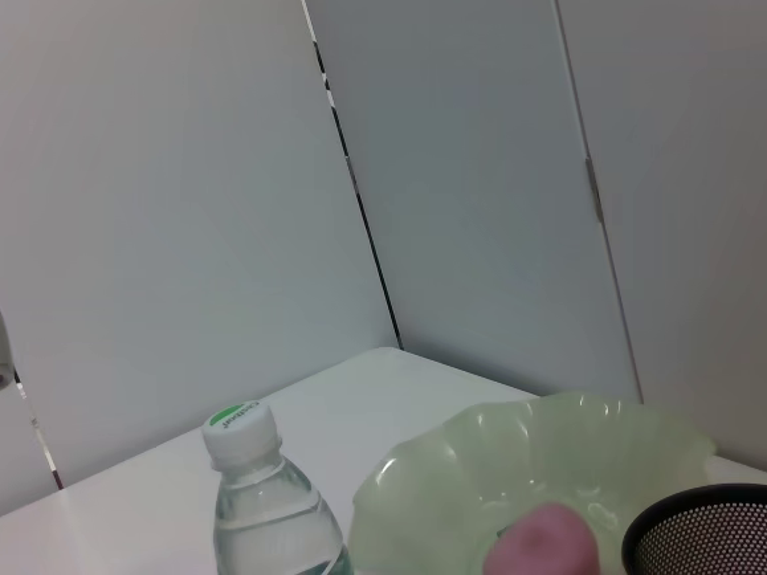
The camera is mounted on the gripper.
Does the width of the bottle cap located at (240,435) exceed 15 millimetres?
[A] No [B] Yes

B

